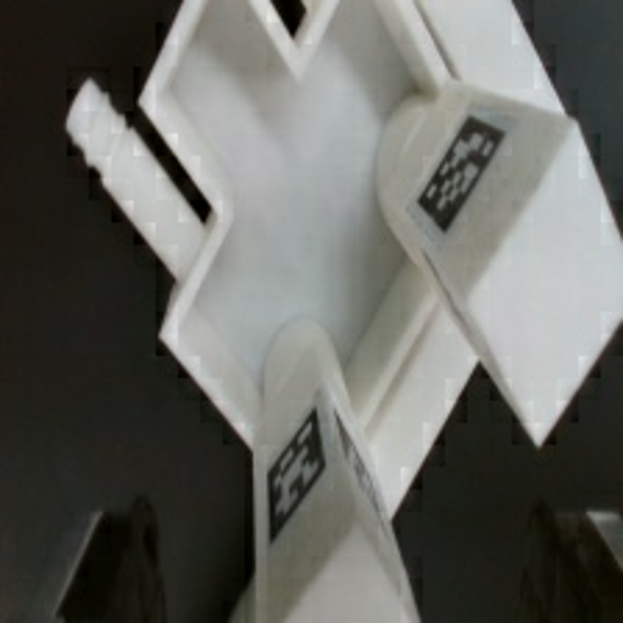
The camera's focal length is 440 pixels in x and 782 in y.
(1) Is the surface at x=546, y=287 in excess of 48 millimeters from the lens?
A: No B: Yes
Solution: B
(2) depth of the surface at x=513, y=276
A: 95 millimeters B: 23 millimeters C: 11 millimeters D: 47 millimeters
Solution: A
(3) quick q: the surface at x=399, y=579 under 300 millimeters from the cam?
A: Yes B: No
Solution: A
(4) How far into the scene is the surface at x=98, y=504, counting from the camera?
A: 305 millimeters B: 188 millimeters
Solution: B
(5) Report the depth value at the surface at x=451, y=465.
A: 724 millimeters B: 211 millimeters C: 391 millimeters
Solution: B
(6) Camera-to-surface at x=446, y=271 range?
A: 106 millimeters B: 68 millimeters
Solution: A
